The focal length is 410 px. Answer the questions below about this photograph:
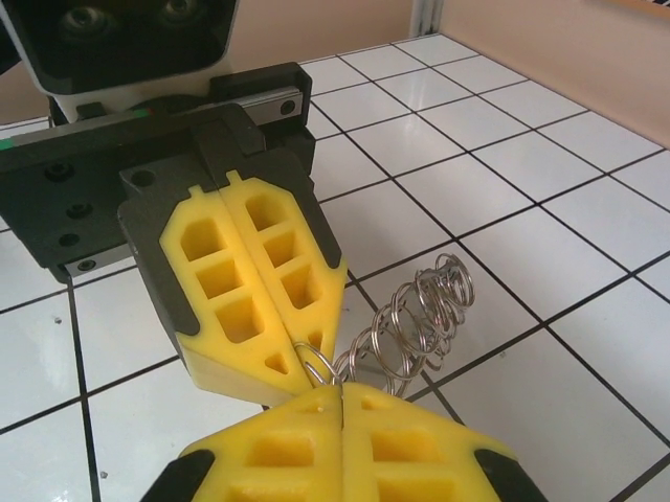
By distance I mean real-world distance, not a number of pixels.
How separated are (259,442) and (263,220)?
7.1 cm

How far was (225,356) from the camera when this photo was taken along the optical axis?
4.00 inches

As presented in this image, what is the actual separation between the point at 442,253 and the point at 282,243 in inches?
9.89

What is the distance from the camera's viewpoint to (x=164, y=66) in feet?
0.359

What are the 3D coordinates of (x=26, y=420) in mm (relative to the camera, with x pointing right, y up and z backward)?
(-189, -102, -251)

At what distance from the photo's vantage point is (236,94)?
0.141 m

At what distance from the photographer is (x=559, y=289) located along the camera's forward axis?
0.320 m

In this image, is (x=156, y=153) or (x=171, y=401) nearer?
(x=156, y=153)

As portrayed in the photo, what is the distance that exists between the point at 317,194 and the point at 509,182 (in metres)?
0.194

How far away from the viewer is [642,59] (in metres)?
0.482

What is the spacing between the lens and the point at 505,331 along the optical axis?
295 mm

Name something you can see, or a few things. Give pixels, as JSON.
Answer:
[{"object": "ring coil", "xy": [419, 314]}]

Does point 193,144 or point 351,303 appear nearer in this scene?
point 193,144

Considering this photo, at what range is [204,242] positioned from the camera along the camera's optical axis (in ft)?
0.382

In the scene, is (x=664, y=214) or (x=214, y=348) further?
(x=664, y=214)

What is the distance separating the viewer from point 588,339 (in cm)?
29.0

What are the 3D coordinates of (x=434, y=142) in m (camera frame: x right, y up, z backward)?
(0.113, 0.127, -0.464)

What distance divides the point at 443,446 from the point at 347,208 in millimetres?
330
